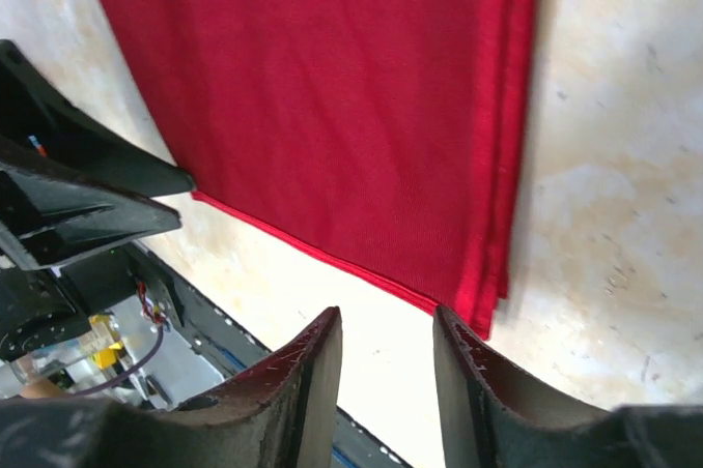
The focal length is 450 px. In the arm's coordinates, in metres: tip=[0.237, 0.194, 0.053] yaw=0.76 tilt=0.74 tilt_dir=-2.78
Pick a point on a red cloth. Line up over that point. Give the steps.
Red cloth: at (336, 108)
Where the gripper would land: (452, 261)
Error right in the image ≈ -0.058 m
Error up in the image ≈ 0.047 m
Image right, in the arm's axes = (cos(yaw), sin(yaw)) = (cos(0.76), sin(0.76)) = (0.725, 0.689)
Image up, in the arm's axes = (-sin(yaw), cos(yaw)) = (-0.689, 0.725)
Move = error right * image right + error up * image up = -0.058 * (0.725, 0.689) + 0.047 * (-0.689, 0.725) = (-0.074, -0.006) m
Target = tip + move = (0.237, 0.194) + (-0.074, -0.006) = (0.163, 0.188) m
Distance to move = sqrt((-0.074)^2 + (-0.006)^2) = 0.074 m
Lined up before the move (within 0.02 m)? 0.074 >= 0.02, so no
